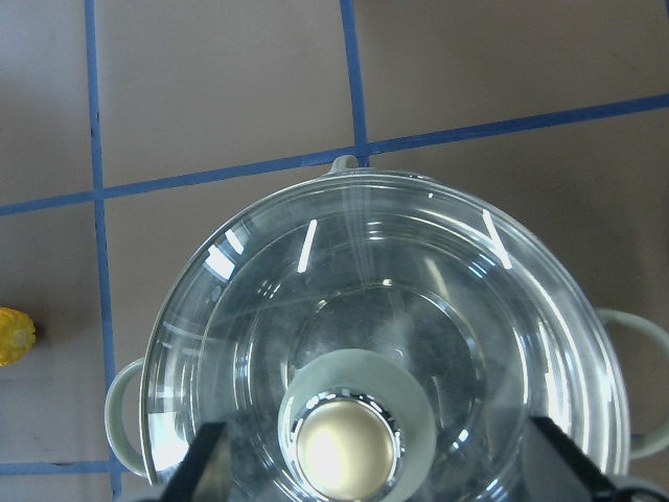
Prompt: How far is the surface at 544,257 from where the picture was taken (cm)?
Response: approx. 23.3 centimetres

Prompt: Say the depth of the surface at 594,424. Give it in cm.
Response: approx. 22.7 centimetres

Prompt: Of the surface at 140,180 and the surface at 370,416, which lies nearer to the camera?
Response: the surface at 370,416

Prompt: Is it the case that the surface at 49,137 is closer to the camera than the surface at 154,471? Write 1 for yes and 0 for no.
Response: 0

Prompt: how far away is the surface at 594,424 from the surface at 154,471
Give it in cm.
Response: approx. 22.6 centimetres

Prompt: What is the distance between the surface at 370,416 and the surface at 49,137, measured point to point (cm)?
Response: approx. 43.0 centimetres

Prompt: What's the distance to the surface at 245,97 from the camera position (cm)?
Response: approx. 41.7 centimetres

